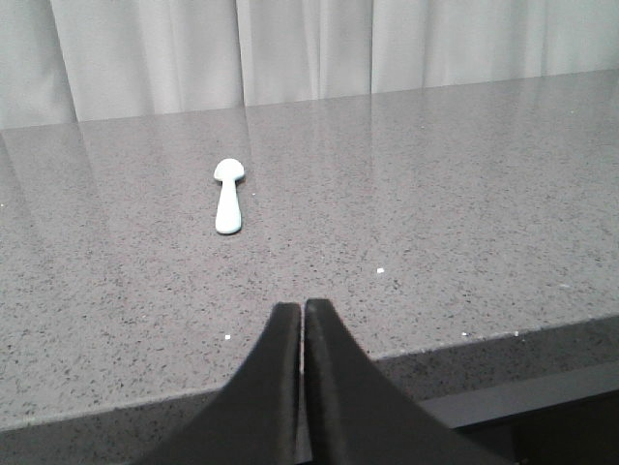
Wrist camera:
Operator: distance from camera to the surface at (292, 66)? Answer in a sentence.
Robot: The camera is 32.3 in from the surface at (292, 66).
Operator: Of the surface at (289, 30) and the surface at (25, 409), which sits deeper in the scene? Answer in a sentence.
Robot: The farther one is the surface at (289, 30).
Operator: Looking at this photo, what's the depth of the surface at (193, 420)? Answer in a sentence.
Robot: It's roughly 2.7 in from the lens.
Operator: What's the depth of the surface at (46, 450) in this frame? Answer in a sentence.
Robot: The depth is 9.4 in.
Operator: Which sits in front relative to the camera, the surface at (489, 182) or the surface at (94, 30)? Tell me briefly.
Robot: The surface at (489, 182), it seems.
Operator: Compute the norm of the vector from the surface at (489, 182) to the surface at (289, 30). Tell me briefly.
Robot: Approximately 18.7 in.
